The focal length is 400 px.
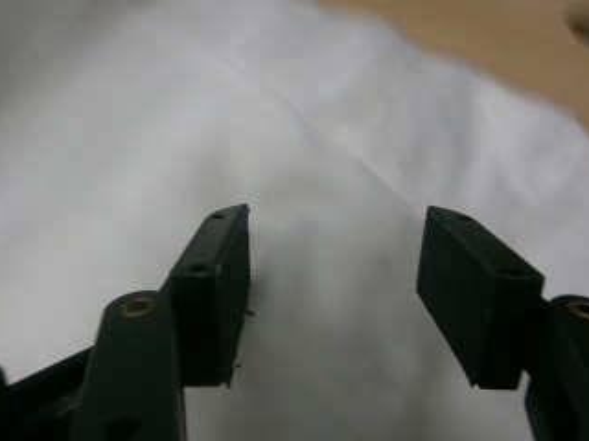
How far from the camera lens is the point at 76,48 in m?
0.249

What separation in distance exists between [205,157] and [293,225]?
2.33 inches

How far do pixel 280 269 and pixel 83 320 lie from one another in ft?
0.258

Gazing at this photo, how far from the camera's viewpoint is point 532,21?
25.6 centimetres

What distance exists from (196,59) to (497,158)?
177 mm

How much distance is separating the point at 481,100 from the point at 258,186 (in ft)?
0.413

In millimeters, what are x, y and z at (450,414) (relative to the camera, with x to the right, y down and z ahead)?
(50, 63, 129)

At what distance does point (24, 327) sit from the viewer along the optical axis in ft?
0.504

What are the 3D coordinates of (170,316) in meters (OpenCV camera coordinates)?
(-0.021, 0.016, 0.067)

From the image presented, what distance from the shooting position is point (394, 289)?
0.499 ft

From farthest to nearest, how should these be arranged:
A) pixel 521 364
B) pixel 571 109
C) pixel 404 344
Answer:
pixel 571 109 → pixel 404 344 → pixel 521 364

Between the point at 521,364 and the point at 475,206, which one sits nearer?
the point at 521,364

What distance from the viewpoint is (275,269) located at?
16.5cm

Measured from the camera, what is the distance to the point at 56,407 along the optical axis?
63mm

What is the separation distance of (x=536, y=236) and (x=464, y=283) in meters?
0.108

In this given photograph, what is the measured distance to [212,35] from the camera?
0.254m

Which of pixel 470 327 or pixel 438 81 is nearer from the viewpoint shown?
pixel 470 327

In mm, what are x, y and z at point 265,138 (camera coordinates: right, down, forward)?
(-14, -41, 199)

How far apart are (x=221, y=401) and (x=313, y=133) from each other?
0.414ft

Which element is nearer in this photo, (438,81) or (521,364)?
(521,364)

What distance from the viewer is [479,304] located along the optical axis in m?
0.072

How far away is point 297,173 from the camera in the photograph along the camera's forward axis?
0.187 metres

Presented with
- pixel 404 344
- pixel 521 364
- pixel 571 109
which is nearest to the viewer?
pixel 521 364
